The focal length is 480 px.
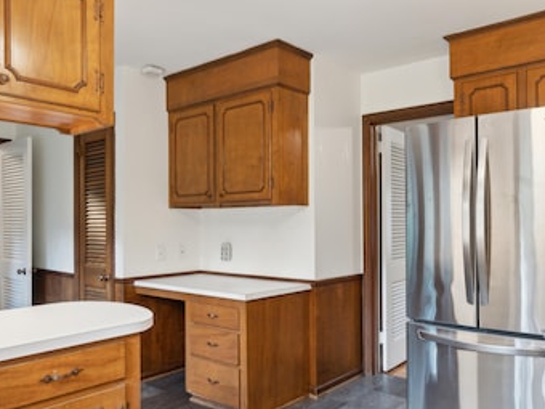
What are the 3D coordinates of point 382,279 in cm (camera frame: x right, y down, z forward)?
(91, 62, 385)

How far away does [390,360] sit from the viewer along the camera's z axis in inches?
155

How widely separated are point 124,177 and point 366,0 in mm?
2271

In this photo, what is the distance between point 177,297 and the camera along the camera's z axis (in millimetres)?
3545

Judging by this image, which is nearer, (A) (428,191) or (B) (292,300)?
(A) (428,191)

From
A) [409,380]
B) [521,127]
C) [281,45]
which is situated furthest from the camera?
[281,45]

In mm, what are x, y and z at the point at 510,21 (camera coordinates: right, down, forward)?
(1403, -1072, 2713)

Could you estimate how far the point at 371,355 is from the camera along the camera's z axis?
3.83m

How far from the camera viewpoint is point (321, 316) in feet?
11.5

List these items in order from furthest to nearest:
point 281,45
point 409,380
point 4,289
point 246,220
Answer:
point 4,289, point 246,220, point 281,45, point 409,380

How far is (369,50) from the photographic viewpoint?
3.36 metres

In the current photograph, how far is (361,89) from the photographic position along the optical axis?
3.93m

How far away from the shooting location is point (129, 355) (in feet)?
5.76

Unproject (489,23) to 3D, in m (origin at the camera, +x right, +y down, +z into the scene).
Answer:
(1.31, -1.08, 2.78)

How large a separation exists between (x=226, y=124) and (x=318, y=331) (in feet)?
5.51

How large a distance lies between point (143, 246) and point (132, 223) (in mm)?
203

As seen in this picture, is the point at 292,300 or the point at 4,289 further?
the point at 4,289

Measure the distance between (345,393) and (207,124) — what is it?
90.7 inches

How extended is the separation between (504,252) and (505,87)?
1.10m

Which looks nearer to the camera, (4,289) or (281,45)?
(281,45)

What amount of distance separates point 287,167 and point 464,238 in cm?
142

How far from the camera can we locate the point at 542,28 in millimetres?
2607

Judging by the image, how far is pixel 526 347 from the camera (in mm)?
2173
